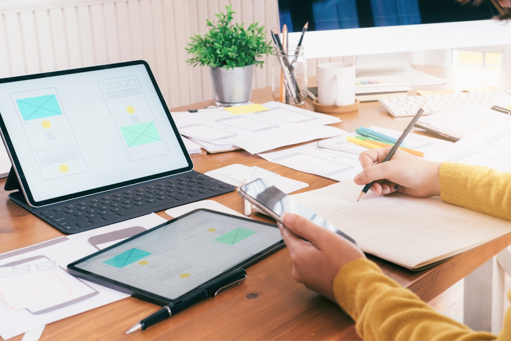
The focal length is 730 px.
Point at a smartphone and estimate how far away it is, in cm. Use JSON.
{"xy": [281, 204], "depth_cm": 75.4}
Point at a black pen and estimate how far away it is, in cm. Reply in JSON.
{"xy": [192, 299], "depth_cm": 69.1}
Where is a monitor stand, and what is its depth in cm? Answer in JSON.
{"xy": [394, 68], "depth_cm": 154.0}
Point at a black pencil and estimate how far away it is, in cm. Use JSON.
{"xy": [397, 145], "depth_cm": 90.3}
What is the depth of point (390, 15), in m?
1.394
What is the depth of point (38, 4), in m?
2.126
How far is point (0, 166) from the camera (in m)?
1.042
